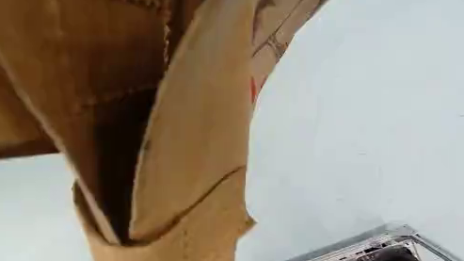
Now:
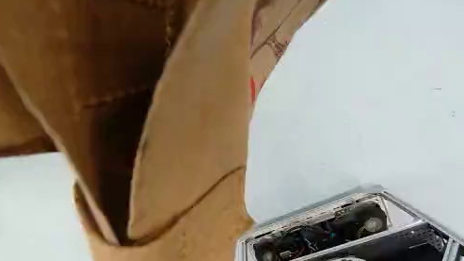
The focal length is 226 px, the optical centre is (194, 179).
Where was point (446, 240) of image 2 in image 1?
out of view
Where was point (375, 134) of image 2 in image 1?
[397, 166]
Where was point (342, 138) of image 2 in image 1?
[359, 170]
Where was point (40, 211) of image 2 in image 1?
[13, 248]
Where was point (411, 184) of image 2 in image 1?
[443, 224]
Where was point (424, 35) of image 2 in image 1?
[447, 57]
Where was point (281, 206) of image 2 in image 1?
[291, 248]
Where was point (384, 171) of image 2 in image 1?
[410, 208]
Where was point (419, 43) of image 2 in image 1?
[441, 66]
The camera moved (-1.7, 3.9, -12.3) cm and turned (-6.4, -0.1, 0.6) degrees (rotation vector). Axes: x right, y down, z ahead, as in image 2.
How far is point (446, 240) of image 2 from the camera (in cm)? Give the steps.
In image 1: out of view, so can't triangulate
Depth ≈ 51.6 cm
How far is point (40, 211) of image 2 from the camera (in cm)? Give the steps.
In image 1: (13, 248)
Lens distortion: small
Without the rotation = (13, 248) rotated by (6.4, 0.1, -0.6) degrees = (19, 223)
Disparity in x = 19 - 40 = -21 px
Pixels from centre = 19 - 194 = -175 px
Depth = (focal length · move right - pixels from centre · move ahead) / disparity = (226 · (-1.7) - (-175) · (-12.3)) / (-21) = (-384.2 - 2152.5) / (-21) = -2536.7 / (-21) = 120.8 cm
